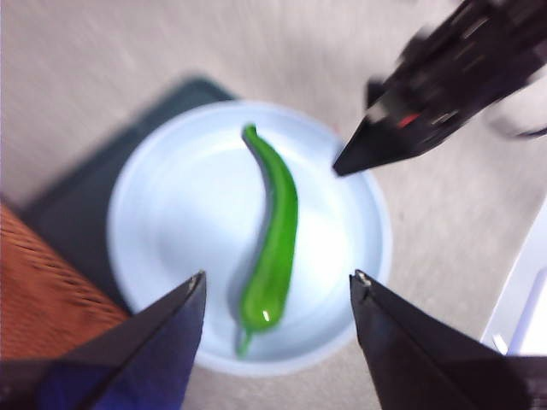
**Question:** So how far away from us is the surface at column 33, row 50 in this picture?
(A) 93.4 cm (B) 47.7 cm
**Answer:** (B) 47.7 cm

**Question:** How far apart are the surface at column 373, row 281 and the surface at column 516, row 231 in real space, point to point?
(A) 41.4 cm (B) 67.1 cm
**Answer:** (A) 41.4 cm

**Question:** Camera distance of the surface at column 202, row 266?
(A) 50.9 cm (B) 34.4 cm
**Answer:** (B) 34.4 cm

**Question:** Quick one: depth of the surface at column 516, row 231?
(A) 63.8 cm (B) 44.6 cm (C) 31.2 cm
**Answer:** (B) 44.6 cm

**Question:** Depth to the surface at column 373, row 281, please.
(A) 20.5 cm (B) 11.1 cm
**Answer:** (B) 11.1 cm

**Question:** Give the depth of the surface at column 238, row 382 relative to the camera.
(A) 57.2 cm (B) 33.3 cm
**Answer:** (B) 33.3 cm

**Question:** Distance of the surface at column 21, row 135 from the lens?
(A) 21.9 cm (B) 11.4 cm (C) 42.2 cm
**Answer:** (C) 42.2 cm

